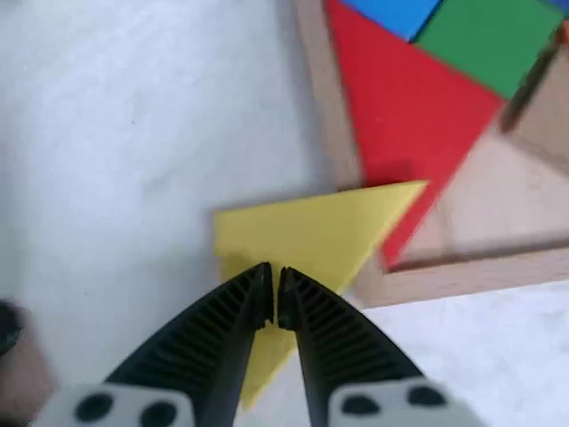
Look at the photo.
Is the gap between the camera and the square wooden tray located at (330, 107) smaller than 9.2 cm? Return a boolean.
False
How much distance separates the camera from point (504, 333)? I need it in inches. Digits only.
5.4
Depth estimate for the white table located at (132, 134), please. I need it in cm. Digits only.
15.0
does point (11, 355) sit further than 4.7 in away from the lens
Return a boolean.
True
